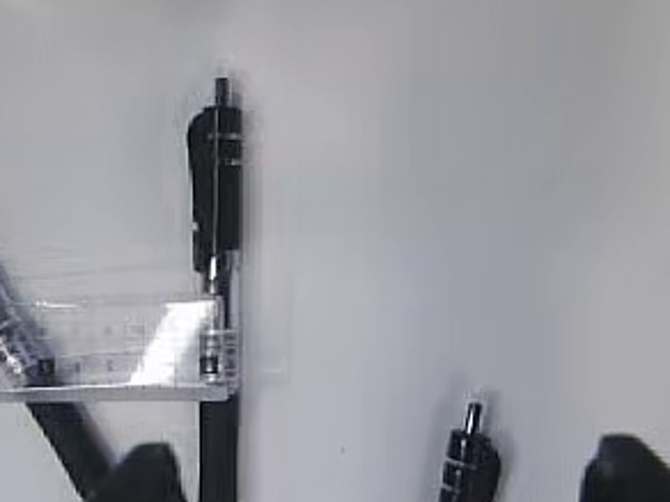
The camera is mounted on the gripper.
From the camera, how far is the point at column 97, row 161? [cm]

Around 35 centimetres.

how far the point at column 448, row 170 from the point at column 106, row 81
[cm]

Around 11 centimetres.

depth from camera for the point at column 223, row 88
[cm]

Around 34 centimetres.

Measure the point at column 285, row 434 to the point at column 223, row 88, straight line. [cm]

Around 10 centimetres.

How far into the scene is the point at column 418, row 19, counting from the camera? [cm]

Around 33 centimetres.

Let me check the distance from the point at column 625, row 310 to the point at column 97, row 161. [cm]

Around 16 centimetres.

